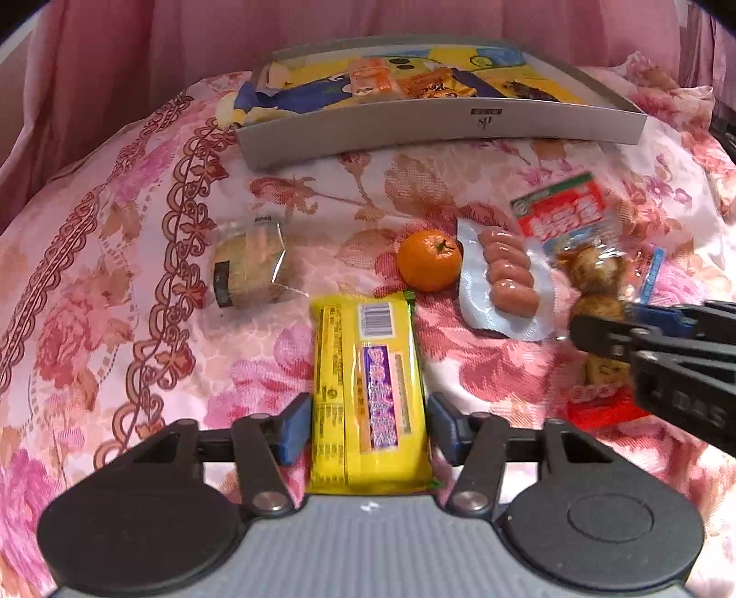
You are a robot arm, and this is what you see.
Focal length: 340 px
proximity winner the spot at pixel 525,270 vs the spot at pixel 591,346	The spot at pixel 591,346.
the spot at pixel 505,70 distance from viewpoint	31.7 cm.
the spot at pixel 464,142 camera depth	21.9 cm.
range to the spot at pixel 462,296	18.8 cm.
the spot at pixel 525,270–the spot at pixel 262,283 distance	15.7 cm.
the spot at pixel 80,317 z-depth	18.1 cm.
